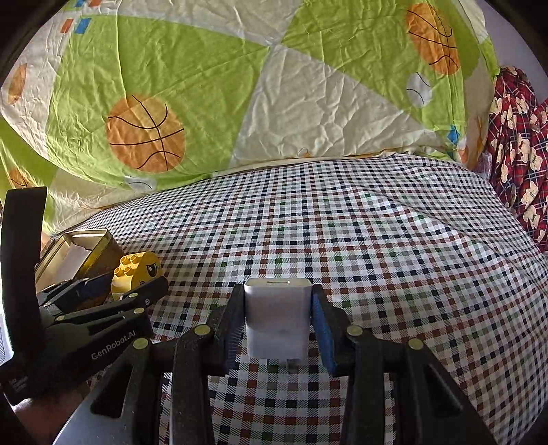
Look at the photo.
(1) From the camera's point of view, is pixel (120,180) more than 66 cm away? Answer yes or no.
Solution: No.
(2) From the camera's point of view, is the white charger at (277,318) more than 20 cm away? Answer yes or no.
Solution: No.
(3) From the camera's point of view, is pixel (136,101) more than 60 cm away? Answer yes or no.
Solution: No.
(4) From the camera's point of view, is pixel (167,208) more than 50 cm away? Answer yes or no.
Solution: No.
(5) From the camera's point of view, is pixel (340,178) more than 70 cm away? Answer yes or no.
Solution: No.
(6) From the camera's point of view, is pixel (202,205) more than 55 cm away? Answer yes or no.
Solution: No.
